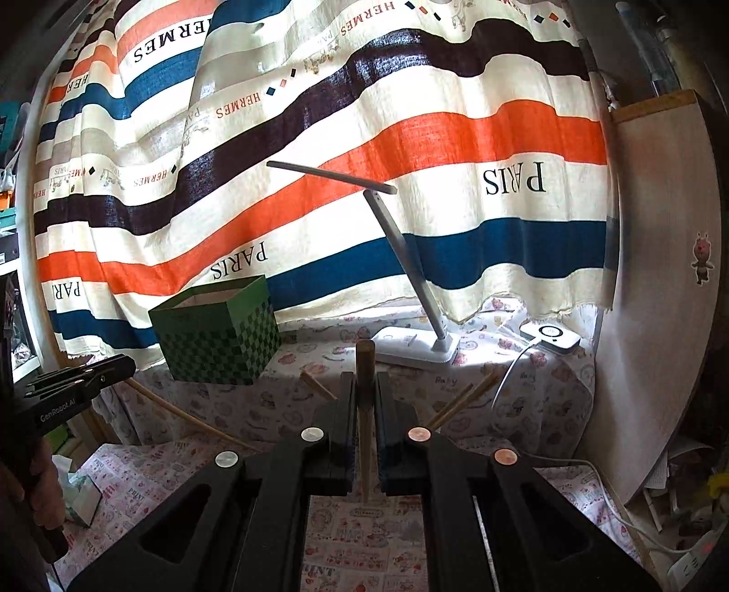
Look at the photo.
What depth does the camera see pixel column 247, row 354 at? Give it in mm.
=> 373
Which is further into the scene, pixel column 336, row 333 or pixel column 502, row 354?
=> pixel column 336, row 333
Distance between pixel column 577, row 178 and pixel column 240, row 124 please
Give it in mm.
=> 491
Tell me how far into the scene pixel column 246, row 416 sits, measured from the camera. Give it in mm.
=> 430
